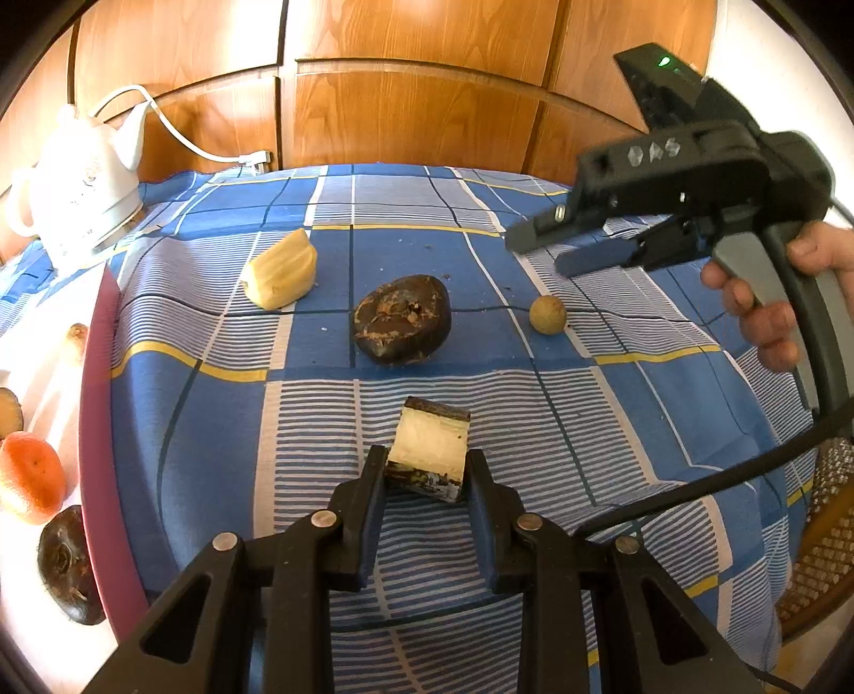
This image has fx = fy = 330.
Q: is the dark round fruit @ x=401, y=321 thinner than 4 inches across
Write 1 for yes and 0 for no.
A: 1
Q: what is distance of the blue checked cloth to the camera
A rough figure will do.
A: 5 inches.
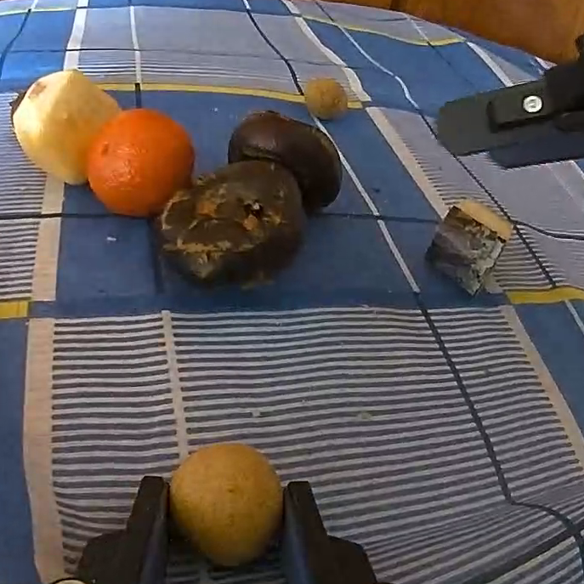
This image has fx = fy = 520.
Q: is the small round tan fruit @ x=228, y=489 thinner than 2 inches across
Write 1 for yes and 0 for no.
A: 1
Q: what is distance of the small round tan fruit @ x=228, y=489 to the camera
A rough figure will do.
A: 4 inches.
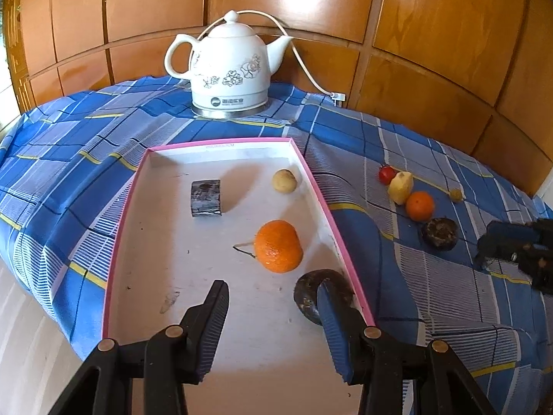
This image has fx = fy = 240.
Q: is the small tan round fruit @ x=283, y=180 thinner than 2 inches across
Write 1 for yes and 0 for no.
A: 1
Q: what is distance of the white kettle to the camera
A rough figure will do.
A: 12 inches.
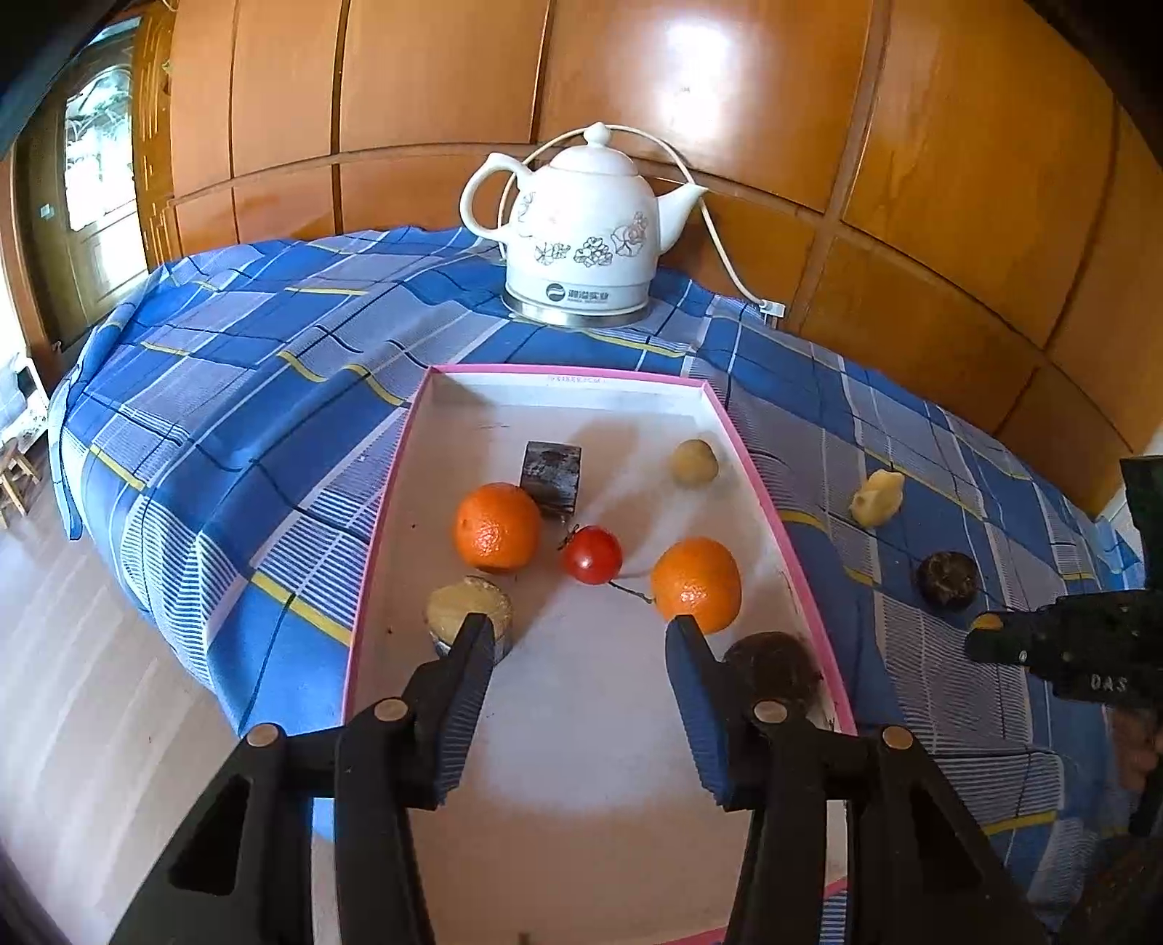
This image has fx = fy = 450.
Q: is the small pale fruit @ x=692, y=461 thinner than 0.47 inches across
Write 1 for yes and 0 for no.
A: 0
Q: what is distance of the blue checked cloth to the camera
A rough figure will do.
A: 9 inches.
